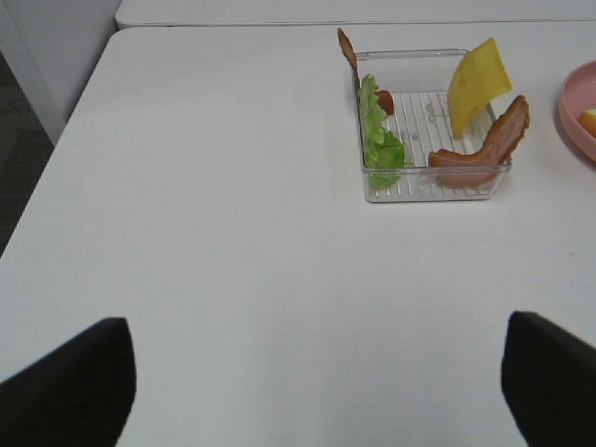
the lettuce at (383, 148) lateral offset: 69 mm right
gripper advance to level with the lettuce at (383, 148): 368 mm
